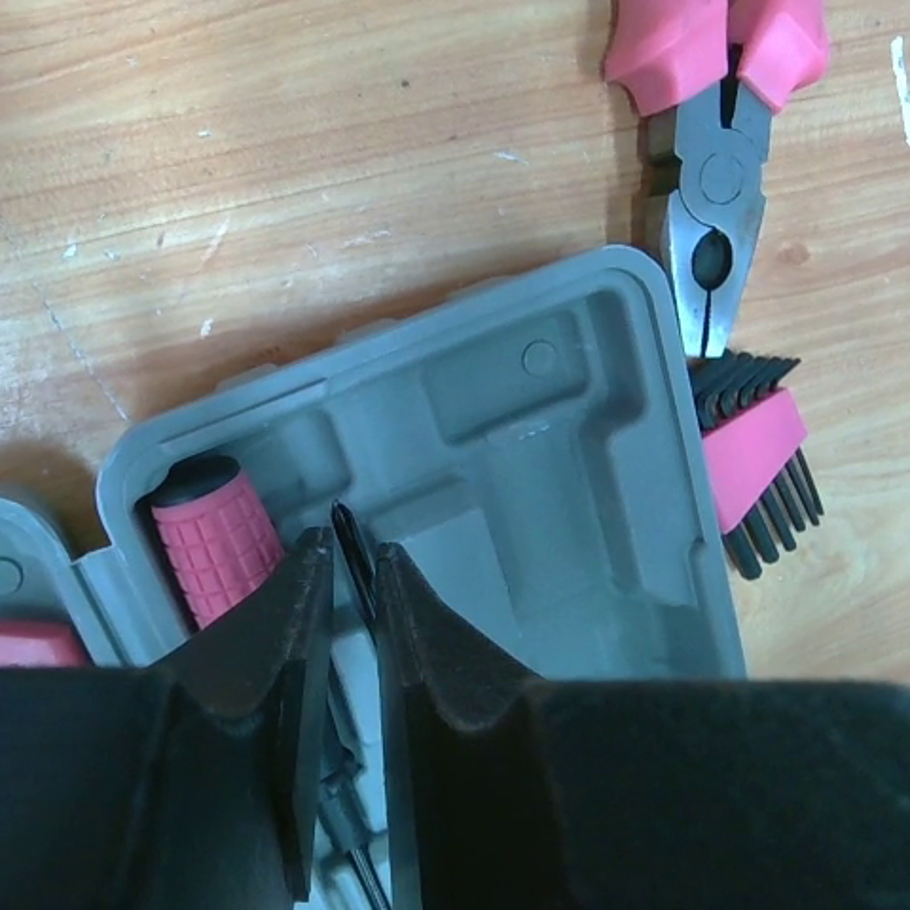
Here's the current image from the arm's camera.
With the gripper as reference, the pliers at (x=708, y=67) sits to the right.
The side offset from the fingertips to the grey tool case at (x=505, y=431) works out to 3 cm to the right.
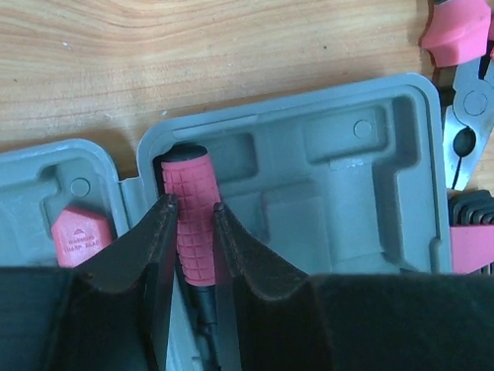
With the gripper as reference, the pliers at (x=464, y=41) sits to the right.
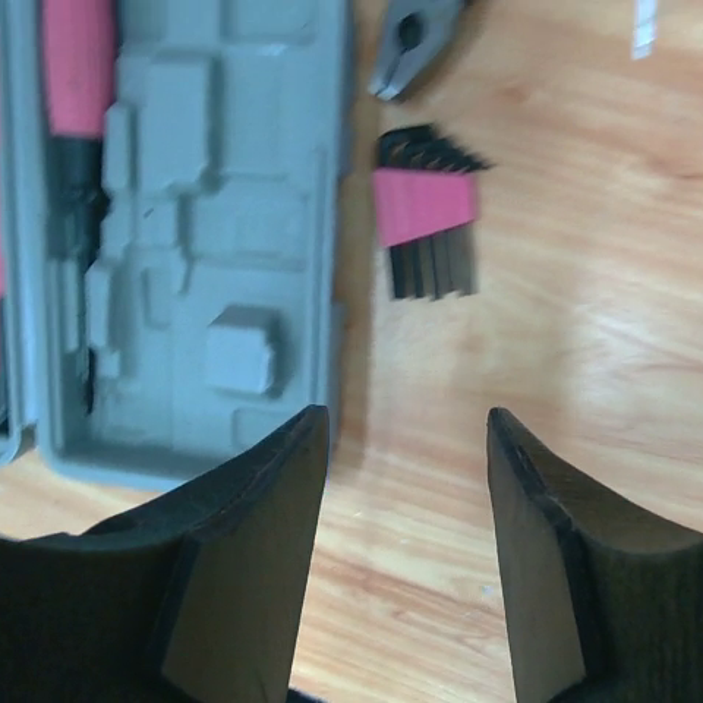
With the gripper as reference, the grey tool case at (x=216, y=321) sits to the left.
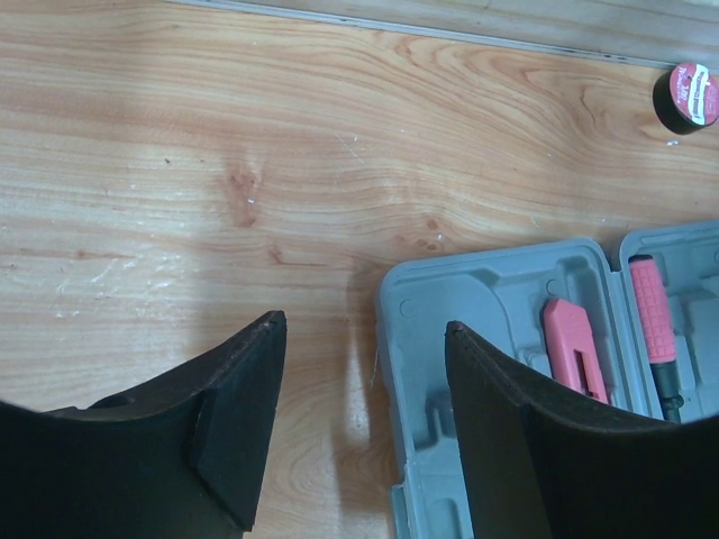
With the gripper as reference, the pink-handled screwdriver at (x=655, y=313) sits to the right.
